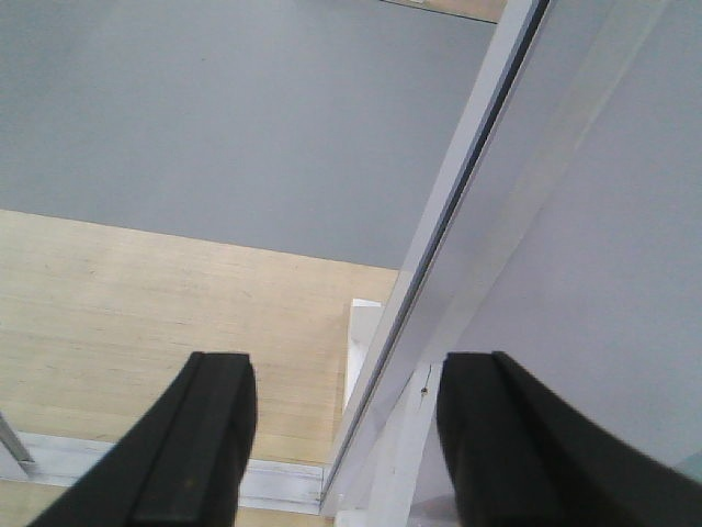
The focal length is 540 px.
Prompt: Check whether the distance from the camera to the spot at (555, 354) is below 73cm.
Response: Yes.

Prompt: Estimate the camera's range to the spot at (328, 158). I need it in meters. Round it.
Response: Around 1.80m.

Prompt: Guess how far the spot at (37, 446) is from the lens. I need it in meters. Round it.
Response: Around 1.06m.

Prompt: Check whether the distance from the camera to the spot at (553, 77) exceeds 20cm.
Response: Yes.

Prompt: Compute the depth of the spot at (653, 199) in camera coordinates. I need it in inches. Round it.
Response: Around 16in.

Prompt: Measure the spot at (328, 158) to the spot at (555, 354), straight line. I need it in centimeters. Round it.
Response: Around 133cm.

